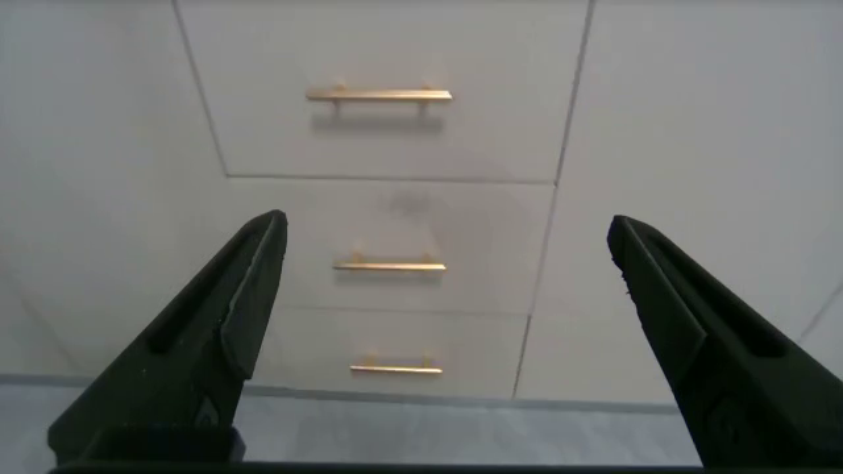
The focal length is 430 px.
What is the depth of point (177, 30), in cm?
39.5
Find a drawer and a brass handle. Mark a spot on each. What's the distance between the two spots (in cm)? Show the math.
Drawer: at (484, 50), depth ≈ 39.1 cm
Brass handle: at (337, 94), depth ≈ 41.9 cm
Offset across the image ≈ 14.2 cm
Depth offset = 41.9 - 39.1 = 2.8 cm
Total distance = √(offset across the image² + depth offset²) = √(14.2² + 2.8²) = 14.5 cm
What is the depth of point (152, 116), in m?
0.45
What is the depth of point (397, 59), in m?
0.40
